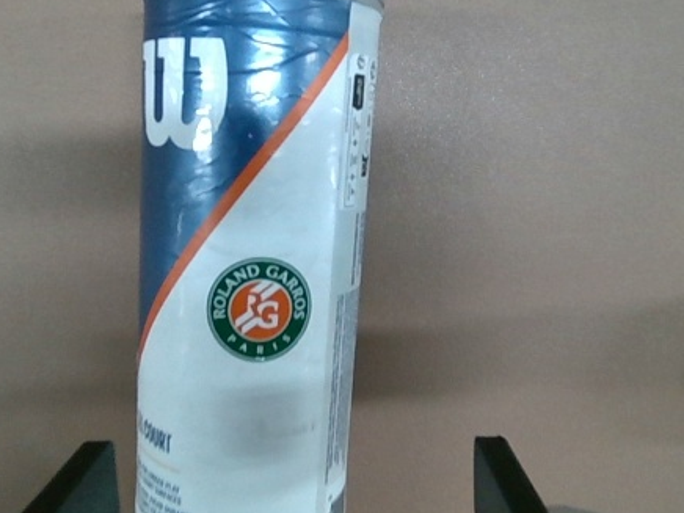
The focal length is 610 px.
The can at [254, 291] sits 17.3 cm from the camera.
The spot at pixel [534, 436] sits 26.2 cm from the camera.
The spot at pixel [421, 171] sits 23.9 cm from the camera.
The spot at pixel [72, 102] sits 23.1 cm from the camera.
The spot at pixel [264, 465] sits 18.5 cm from the camera.
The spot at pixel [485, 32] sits 22.8 cm from the camera.
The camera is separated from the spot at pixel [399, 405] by 25.9 cm.
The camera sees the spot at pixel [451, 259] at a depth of 24.6 cm.
